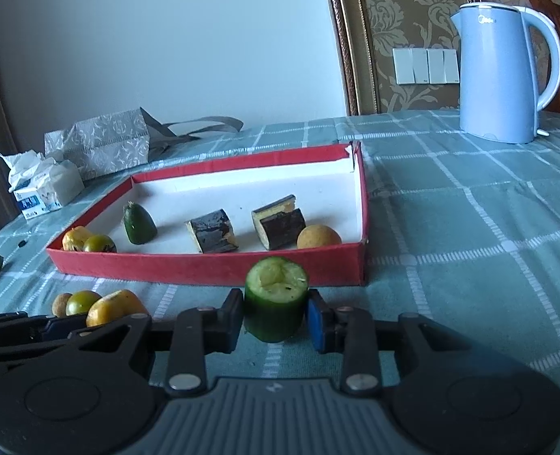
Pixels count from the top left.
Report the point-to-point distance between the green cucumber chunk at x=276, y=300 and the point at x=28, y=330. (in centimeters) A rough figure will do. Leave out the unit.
15
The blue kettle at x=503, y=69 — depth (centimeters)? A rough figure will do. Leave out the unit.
33
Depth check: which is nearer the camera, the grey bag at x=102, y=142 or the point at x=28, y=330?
point at x=28, y=330
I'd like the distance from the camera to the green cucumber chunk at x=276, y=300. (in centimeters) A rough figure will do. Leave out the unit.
12
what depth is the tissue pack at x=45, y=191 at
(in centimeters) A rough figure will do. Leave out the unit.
44
